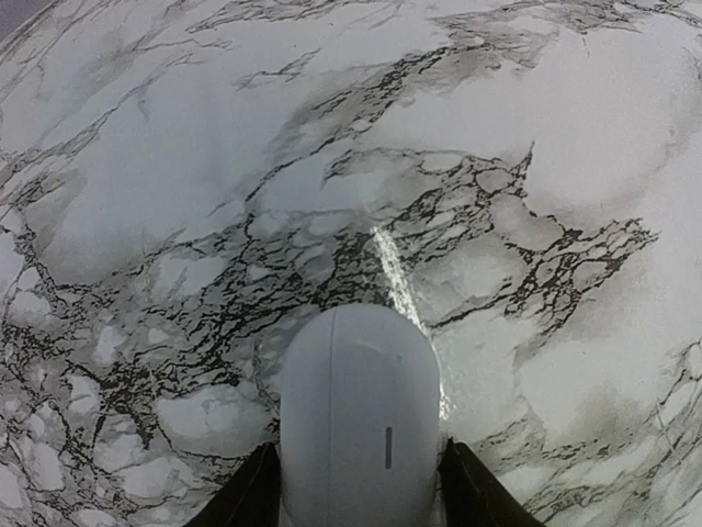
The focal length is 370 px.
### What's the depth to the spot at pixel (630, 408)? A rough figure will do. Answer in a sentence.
From the viewpoint of this photo, the spot at pixel (630, 408) is 9 cm away.

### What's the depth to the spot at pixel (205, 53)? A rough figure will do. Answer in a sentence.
From the viewpoint of this photo, the spot at pixel (205, 53) is 14 cm away.

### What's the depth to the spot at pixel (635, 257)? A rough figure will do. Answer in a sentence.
From the viewpoint of this photo, the spot at pixel (635, 257) is 10 cm away.

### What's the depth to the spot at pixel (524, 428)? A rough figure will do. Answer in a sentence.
From the viewpoint of this photo, the spot at pixel (524, 428) is 10 cm away.

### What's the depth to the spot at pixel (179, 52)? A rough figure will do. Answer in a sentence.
From the viewpoint of this photo, the spot at pixel (179, 52) is 14 cm away.

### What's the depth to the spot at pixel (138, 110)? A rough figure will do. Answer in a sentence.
From the viewpoint of this photo, the spot at pixel (138, 110) is 13 cm away.

